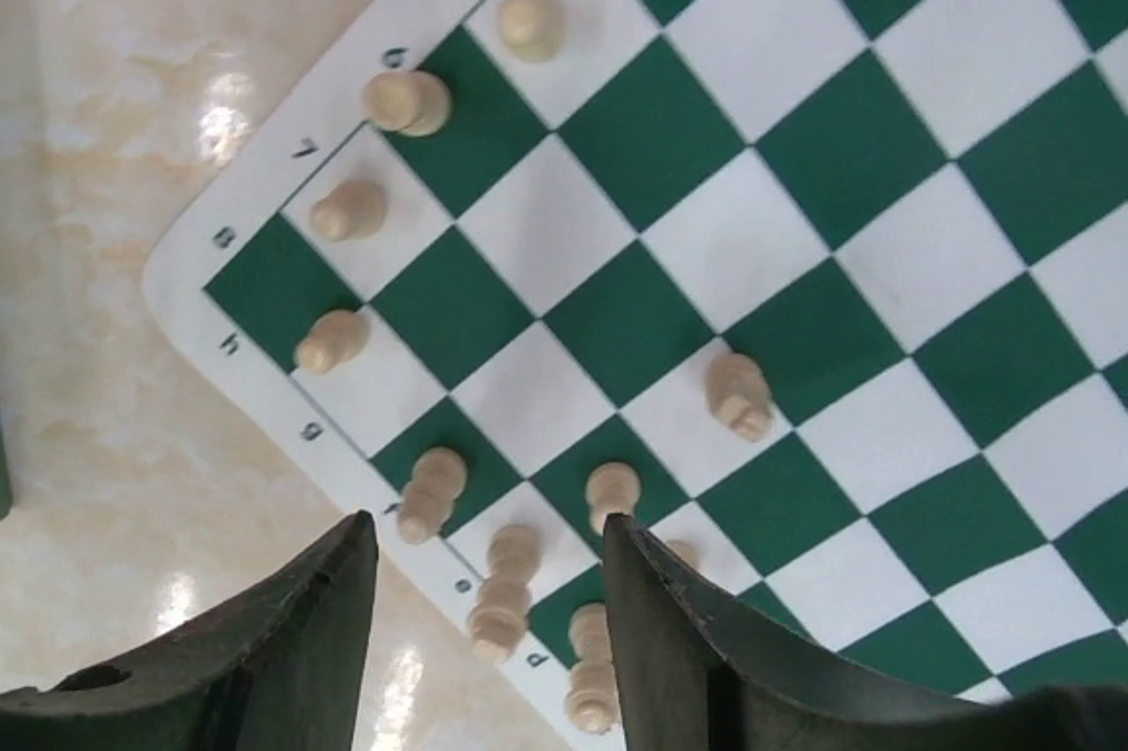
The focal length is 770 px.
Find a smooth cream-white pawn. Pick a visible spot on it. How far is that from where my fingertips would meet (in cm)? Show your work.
Where the fingertips would meet: pixel (489, 529), depth ≈ 14.9 cm
Smooth cream-white pawn: pixel (406, 102), depth ≈ 18.2 cm
Ahead = object depth − fingertip depth = 18.2 − 14.9 = 3.3 cm
Right of the fingertips ≈ -2.1 cm
Down from the fingertips ≈ -9.7 cm
Total distance = √(ahead² + right² + down²) = √(3.3² + (-2.1)² + (-9.7)²) = 10.5 cm
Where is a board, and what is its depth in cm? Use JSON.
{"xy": [836, 166], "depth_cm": 20.1}
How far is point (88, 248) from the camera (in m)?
0.24
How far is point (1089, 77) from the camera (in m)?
0.19
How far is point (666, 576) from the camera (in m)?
0.11
